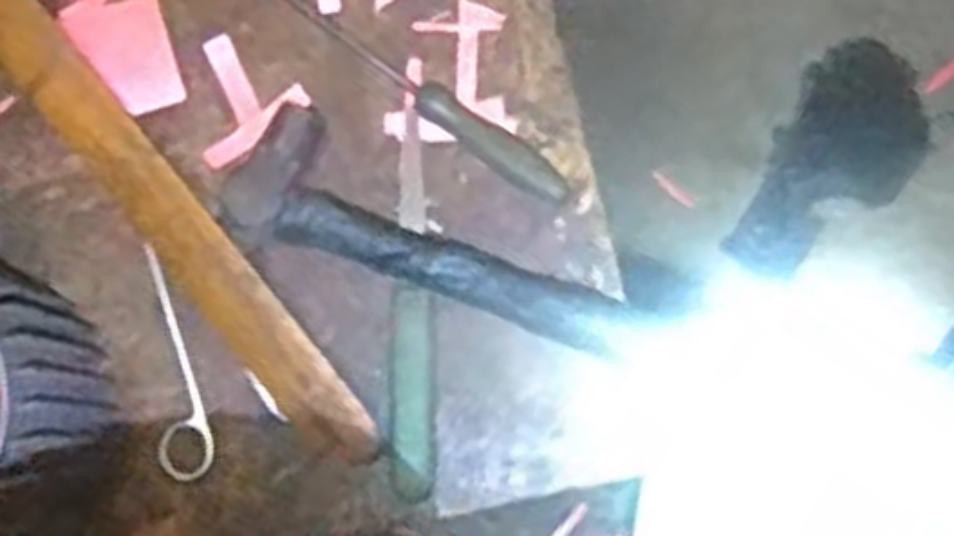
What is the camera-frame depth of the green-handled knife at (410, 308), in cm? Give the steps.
Edge pixels: (410, 100), (410, 504)
Actual size across the line of sight ≈ 23.4 cm
Apparent size = 504 − 100 = 404 px
Focal length ≈ 1360 px
Depth = focal length × actual size ÷ apparent size = 1360 × 23.4 ÷ 404 = 78.8 cm
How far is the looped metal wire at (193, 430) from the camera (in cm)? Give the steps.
Edge pixels: (157, 257), (171, 480)
Actual size across the line of sight ≈ 12.8 cm
Apparent size = √((171 − 157)² + (480 − 257)²) = 223 px
Depth = focal length × actual size ÷ apparent size = 1360 × 12.8 ÷ 223 = 78.1 cm
